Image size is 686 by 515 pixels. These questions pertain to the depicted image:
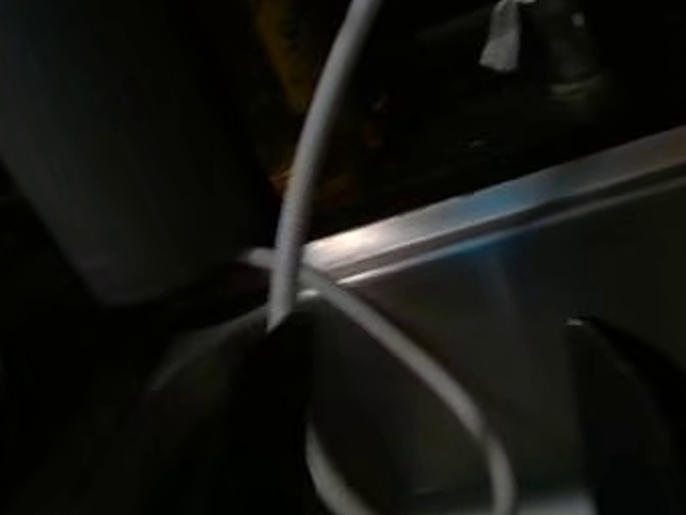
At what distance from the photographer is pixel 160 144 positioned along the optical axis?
42.1cm

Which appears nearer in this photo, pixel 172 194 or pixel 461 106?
pixel 172 194

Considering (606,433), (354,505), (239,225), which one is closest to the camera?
(606,433)

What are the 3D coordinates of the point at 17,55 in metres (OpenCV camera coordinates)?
(-0.152, -0.094, 0.384)

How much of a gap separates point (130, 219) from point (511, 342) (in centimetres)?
20.9

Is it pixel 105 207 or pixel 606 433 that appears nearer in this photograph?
pixel 606 433

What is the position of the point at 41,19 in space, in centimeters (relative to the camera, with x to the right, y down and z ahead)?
(-13.9, -11.0, 38.0)

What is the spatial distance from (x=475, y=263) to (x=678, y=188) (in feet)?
0.35

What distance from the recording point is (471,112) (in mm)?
487

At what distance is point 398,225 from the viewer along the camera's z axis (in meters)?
0.45

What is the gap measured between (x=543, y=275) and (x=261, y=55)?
188 millimetres

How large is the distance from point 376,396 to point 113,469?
142mm

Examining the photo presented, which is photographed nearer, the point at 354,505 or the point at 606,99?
the point at 354,505

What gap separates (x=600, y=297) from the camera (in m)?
0.41

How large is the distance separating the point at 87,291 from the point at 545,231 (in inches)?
11.07

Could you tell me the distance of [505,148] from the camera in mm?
433

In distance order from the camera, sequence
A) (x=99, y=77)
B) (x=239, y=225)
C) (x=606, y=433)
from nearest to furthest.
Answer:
1. (x=606, y=433)
2. (x=99, y=77)
3. (x=239, y=225)

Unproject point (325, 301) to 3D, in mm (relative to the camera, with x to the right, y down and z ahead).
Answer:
(-9, 24, 441)

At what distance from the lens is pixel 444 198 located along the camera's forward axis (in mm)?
439

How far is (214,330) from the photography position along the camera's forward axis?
46.6cm

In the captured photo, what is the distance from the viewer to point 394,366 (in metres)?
0.45

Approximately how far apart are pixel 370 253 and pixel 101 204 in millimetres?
141

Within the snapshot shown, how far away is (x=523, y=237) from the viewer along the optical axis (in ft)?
1.36
